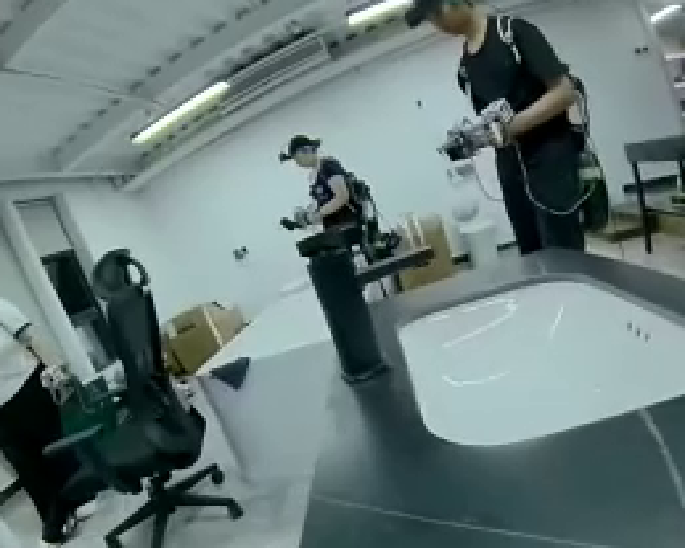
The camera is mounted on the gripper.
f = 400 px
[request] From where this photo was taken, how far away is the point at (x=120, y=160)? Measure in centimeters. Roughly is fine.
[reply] It's about 436 cm away.
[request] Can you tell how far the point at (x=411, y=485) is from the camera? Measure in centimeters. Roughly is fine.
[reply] About 26 cm.
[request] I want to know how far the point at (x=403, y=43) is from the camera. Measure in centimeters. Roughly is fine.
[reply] Approximately 419 cm.
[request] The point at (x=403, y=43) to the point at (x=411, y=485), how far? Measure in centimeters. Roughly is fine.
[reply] Close to 469 cm.
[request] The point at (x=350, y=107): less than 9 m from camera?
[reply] Yes.
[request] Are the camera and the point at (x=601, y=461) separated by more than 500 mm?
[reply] No.
